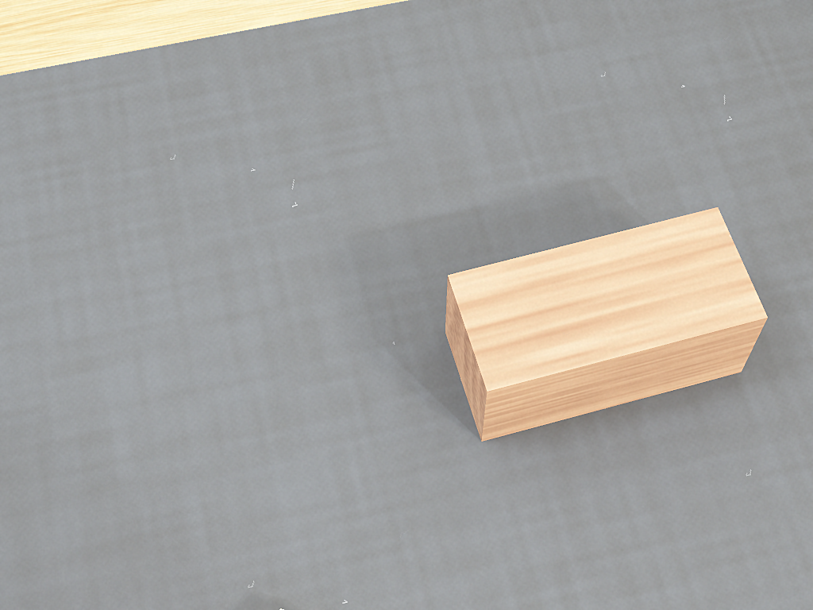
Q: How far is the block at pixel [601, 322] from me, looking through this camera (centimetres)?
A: Approximately 41.1cm.
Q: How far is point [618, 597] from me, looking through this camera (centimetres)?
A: Approximately 41.2cm.
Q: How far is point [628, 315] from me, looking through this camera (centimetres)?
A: Approximately 41.2cm.
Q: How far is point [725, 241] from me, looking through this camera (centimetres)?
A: Approximately 42.4cm.
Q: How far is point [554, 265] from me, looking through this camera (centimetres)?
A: Approximately 42.0cm.
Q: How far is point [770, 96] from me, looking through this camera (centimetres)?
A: Approximately 49.5cm.
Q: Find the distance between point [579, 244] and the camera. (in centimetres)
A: Approximately 42.4cm.
